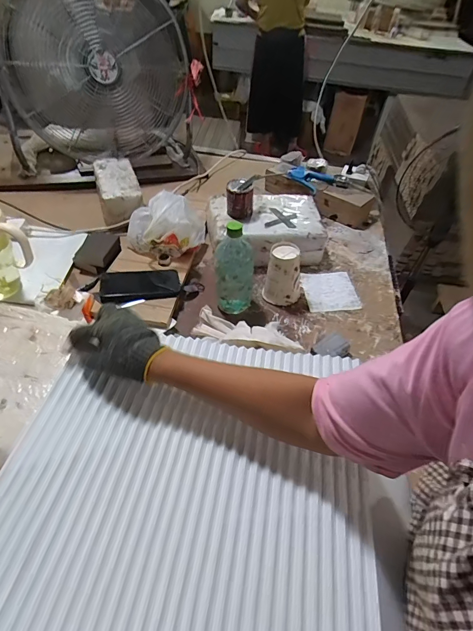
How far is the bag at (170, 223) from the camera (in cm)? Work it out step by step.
Endpoints: (130, 249), (191, 203)
True span ≈ 18.7 cm
Span in the image = sqrt((191 - 130)^2 + (249 - 203)^2) = 76 px
Focal length ≈ 370 px
Depth = focal length * true span / span in the image = 370 * 18.7 / 76 = 91.0 cm
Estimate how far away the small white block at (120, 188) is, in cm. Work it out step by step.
Endpoints: (107, 158), (122, 222)
True span ≈ 18.8 cm
Span in the image = sqrt((122 - 107)^2 + (222 - 158)^2) = 66 px
Depth = focal length * true span / span in the image = 370 * 18.8 / 66 = 105.4 cm
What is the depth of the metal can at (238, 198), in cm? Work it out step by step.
Endpoints: (239, 179), (239, 221)
True span ≈ 10.4 cm
Span in the image = 221 - 179 = 42 px
Depth = focal length * true span / span in the image = 370 * 10.4 / 42 = 91.6 cm
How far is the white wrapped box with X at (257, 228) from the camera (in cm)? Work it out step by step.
Endpoints: (207, 231), (325, 229)
True span ≈ 30.7 cm
Span in the image = sqrt((325 - 207)^2 + (231 - 229)^2) = 118 px
Depth = focal length * true span / span in the image = 370 * 30.7 / 118 = 96.3 cm
